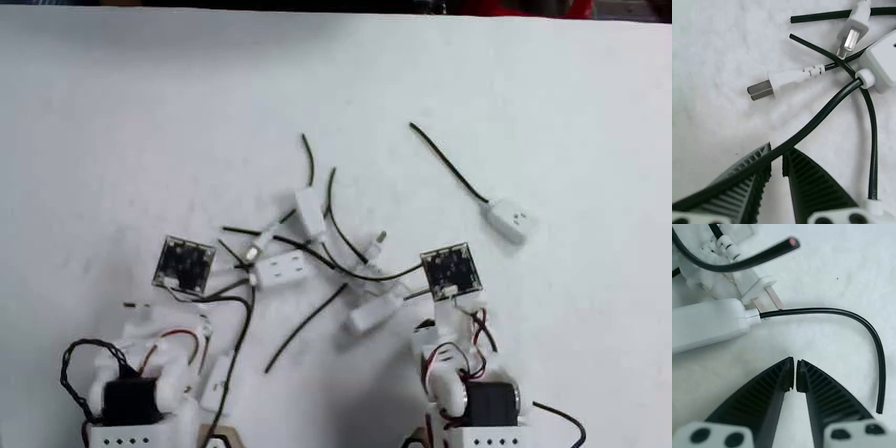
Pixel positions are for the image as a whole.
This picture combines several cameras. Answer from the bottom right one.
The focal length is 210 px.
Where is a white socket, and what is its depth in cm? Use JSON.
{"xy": [696, 327], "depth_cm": 11.9}
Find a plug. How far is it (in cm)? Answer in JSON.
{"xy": [762, 289], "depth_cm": 12.8}
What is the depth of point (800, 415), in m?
0.12
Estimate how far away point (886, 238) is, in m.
0.14
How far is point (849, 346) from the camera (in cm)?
13.1
